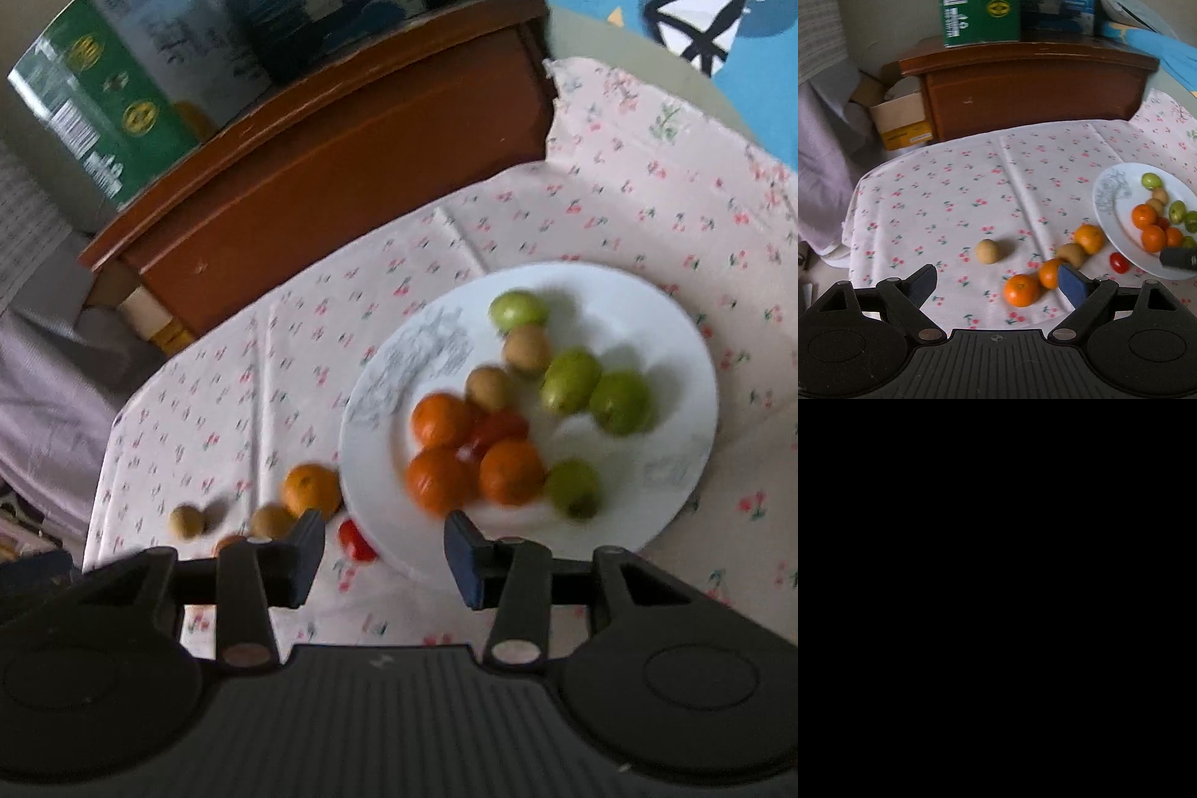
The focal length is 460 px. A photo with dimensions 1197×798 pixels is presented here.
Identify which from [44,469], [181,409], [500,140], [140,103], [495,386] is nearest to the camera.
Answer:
[495,386]

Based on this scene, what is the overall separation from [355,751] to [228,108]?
50.5 cm

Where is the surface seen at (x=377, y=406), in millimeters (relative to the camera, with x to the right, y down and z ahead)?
(-13, 5, 273)

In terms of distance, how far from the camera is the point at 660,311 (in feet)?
0.71

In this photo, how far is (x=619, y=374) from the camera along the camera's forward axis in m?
0.19

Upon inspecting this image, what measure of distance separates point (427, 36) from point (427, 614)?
395 millimetres

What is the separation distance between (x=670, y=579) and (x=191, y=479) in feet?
1.14

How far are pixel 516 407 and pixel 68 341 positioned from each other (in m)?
0.61

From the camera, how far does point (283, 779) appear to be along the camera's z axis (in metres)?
0.03

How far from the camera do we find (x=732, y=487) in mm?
158

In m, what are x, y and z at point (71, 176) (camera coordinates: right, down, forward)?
(-0.593, -0.417, 0.603)

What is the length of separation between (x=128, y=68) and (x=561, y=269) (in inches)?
14.66

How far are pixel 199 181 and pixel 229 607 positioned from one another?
38.2 cm

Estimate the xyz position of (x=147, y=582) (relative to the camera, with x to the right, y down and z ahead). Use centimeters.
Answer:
(-4.5, 3.3, 6.8)

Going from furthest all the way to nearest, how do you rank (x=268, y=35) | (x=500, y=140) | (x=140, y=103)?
1. (x=268, y=35)
2. (x=500, y=140)
3. (x=140, y=103)

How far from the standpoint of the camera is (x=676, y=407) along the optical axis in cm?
18.4

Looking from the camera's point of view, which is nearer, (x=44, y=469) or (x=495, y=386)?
(x=495, y=386)

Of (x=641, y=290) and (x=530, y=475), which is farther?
(x=641, y=290)

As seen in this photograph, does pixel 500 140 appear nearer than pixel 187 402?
Yes

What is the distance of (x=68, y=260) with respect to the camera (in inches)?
21.91

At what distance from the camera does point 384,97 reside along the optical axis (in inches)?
12.78

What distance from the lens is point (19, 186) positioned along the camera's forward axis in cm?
47.2

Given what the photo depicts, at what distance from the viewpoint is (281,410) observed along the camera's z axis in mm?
332
